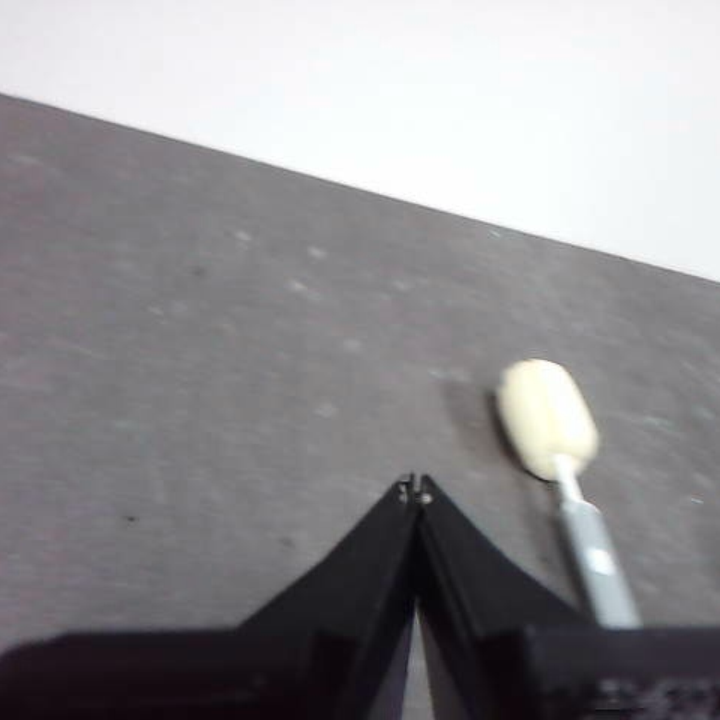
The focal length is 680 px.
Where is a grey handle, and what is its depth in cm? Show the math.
Location: (615, 608)
Edges: (579, 570), (616, 558)
Apparent size = sqrt((616 - 579)**2 + (570 - 558)**2) = 39 px
Actual size ~ 2.1 cm
Distance = focal length * actual size / apparent size = 680 * 2.1 / 39 = 36.6 cm
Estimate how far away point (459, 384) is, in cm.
48.0
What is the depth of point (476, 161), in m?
0.76
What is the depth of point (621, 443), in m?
0.49
